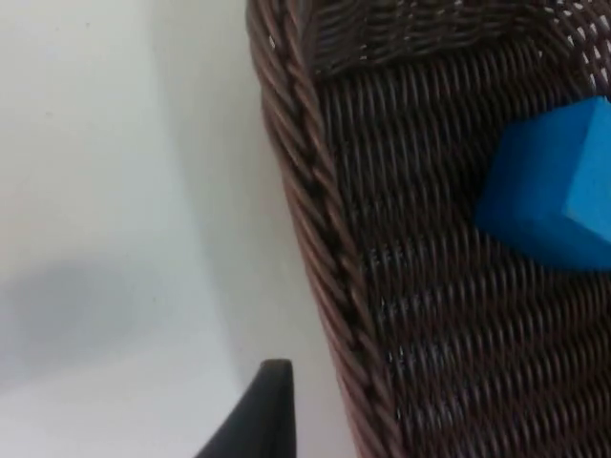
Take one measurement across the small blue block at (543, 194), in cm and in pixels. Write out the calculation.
True size: about 6.6 cm
Edges: (543, 114), (543, 263)
Size in pixels = 263 - 114 = 149 px
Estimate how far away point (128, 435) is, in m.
0.22
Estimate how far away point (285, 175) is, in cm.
17.4
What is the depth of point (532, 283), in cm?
26.9
